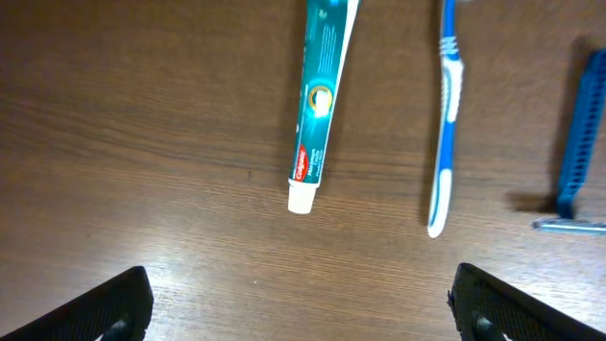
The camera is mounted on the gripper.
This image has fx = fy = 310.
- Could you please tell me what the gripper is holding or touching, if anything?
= Nothing; it appears empty.
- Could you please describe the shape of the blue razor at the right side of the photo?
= It has a long, slim handle with a narrow head set across its lower end, a bit like an upside-down T.
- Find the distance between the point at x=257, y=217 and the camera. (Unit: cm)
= 24.1
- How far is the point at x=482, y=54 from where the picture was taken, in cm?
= 19.7
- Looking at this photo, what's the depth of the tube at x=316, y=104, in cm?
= 19.7
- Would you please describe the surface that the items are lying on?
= The items are lying on a brown wooden surface with visible grain.
